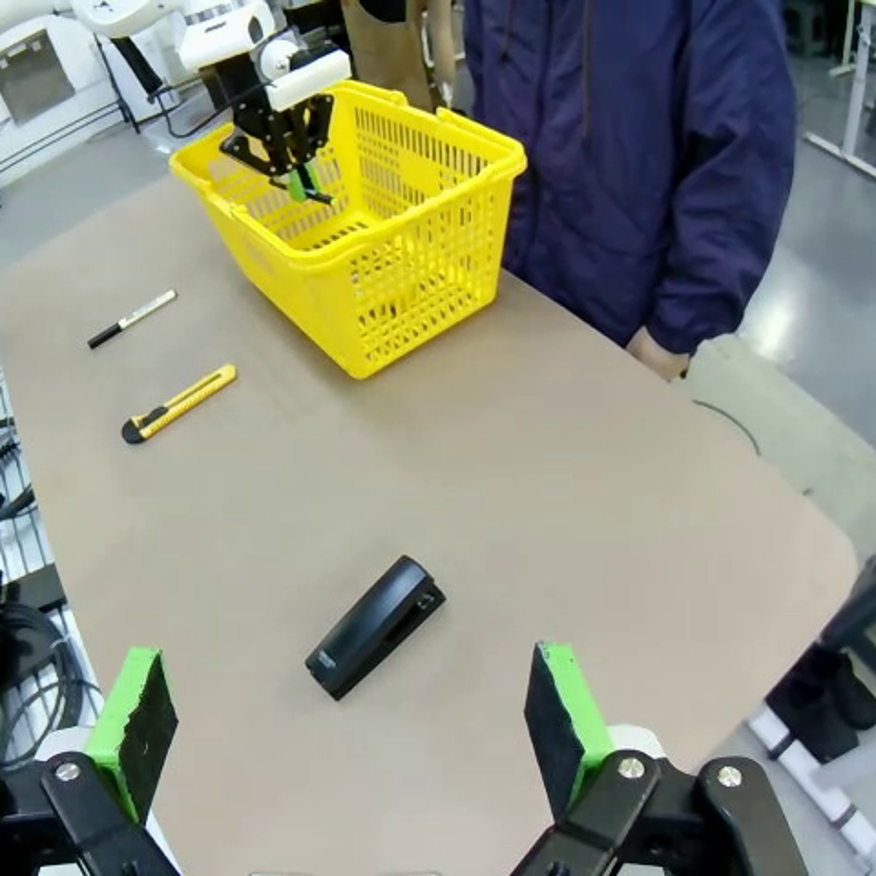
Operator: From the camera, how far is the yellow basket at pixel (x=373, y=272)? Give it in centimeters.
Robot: 56.7 centimeters.
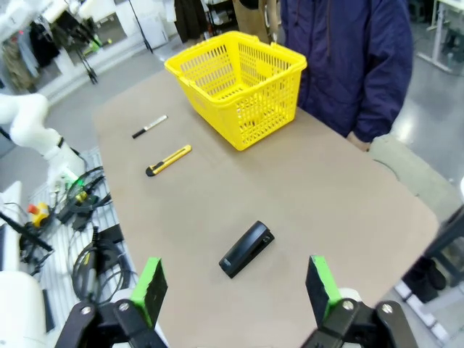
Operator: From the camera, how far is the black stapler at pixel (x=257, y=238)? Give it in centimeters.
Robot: 47.1 centimeters.
